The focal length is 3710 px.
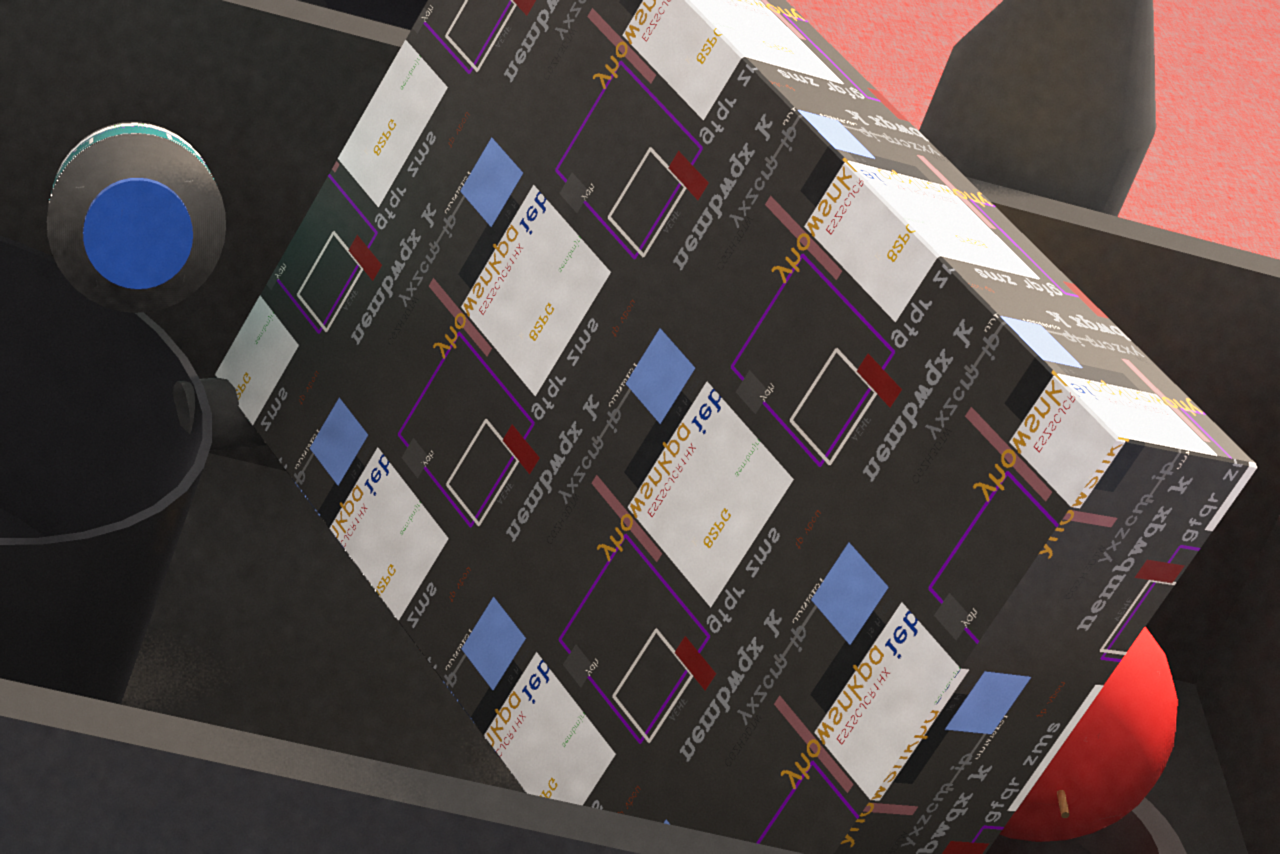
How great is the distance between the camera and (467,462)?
1.044 meters

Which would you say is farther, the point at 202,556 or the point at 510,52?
the point at 202,556

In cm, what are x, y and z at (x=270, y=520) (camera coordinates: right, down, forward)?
(-12.4, 3.1, 124.4)

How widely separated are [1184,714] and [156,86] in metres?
0.432

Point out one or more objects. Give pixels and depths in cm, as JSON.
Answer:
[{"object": "bottle", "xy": [135, 218], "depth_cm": 102.1}]

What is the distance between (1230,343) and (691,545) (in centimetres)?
35.1

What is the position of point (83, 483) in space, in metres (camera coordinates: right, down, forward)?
(-0.176, 0.018, 1.172)

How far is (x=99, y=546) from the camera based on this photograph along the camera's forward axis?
1.042 m

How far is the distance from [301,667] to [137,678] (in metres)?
0.058

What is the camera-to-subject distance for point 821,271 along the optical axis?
3.139ft

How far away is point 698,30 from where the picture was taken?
1000 millimetres

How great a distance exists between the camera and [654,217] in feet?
3.290

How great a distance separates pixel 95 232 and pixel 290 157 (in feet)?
0.632

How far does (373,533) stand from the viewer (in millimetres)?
1069

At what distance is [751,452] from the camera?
966 mm

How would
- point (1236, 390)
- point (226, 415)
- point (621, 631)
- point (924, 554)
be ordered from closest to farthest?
point (924, 554) < point (621, 631) < point (226, 415) < point (1236, 390)

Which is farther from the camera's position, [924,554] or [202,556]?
[202,556]

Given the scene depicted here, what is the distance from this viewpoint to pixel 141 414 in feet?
3.761
